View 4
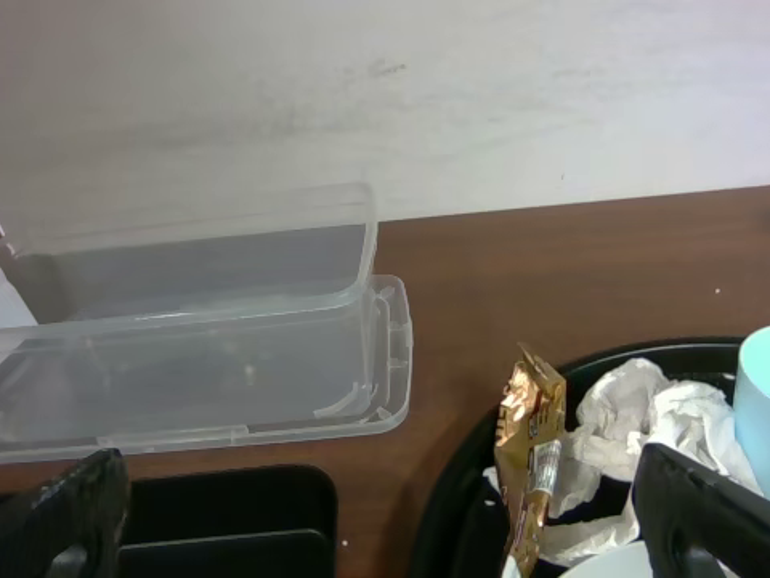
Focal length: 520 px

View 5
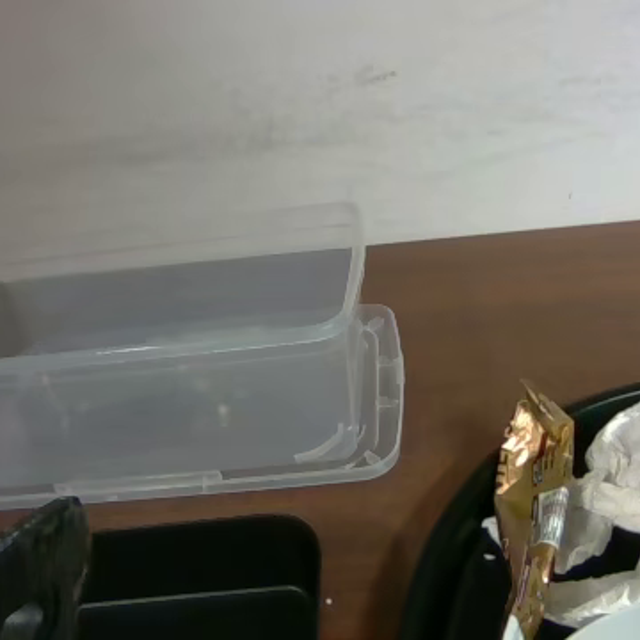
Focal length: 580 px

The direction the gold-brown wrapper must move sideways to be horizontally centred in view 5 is left.
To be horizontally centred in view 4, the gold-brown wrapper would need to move left.
